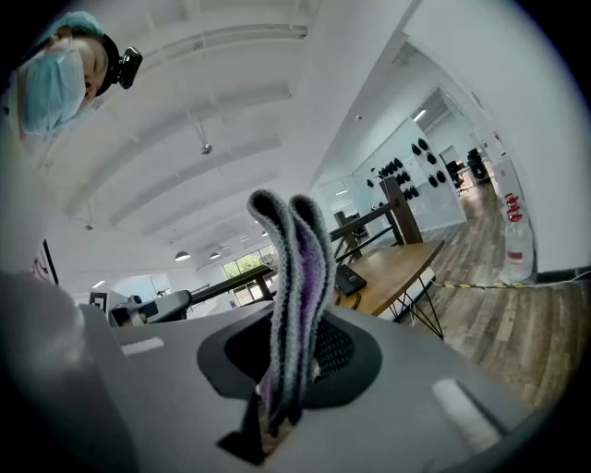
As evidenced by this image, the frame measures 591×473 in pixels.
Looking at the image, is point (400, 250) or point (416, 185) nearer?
point (400, 250)

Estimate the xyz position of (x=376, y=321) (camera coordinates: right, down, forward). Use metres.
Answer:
(0.048, 0.051, 0.067)

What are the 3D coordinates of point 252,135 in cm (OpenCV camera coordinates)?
(-114.1, -273.2, 328.6)

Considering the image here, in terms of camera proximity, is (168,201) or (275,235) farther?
(168,201)

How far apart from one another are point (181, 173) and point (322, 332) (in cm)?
499.7

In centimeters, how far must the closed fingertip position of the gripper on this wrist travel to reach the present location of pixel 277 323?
3.2

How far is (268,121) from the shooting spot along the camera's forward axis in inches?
119.61

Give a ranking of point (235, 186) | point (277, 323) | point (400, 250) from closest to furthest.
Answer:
1. point (277, 323)
2. point (400, 250)
3. point (235, 186)

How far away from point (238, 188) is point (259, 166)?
1.210m

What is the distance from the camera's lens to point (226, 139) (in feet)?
10.110

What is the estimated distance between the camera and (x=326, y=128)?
86.03 inches

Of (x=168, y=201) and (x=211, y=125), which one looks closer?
(x=211, y=125)

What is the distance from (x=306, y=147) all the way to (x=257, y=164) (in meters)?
2.086

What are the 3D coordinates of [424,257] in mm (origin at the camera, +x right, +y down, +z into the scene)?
(823, 141, 694)

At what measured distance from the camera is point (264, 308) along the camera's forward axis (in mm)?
85

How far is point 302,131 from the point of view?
2837 mm

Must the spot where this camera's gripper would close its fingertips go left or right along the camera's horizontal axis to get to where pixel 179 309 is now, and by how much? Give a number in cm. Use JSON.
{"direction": "left", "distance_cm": 17.8}

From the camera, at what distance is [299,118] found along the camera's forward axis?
2680mm

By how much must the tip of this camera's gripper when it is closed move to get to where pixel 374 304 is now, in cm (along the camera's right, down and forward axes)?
(39.8, 28.6, 48.2)

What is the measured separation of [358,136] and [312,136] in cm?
212.3

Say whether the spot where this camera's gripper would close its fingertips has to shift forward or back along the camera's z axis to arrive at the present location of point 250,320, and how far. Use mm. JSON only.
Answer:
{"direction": "back", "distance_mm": 33}

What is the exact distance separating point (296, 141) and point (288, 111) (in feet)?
2.767

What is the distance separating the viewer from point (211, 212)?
5416mm

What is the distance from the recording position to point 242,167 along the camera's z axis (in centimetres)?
423.2

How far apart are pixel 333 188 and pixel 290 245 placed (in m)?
5.161

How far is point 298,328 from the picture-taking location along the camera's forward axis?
73 millimetres

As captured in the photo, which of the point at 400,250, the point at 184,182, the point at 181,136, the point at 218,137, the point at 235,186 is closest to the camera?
the point at 400,250
